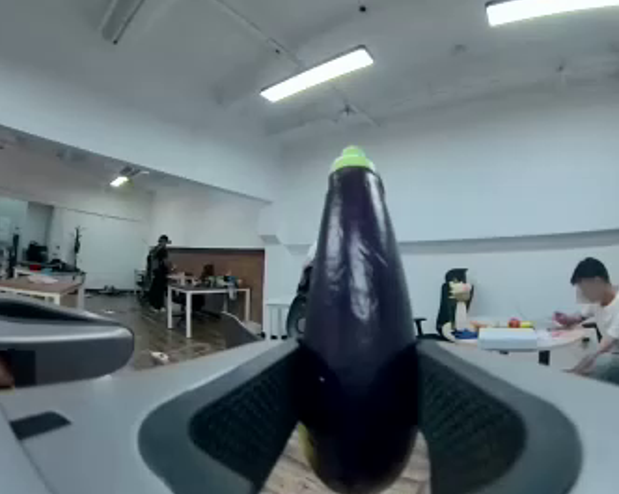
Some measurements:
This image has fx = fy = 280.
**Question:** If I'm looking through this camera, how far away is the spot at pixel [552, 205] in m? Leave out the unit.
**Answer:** 2.28

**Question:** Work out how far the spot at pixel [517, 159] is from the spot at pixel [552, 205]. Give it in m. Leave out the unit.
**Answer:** 0.66

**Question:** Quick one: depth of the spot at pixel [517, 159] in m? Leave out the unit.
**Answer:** 2.49

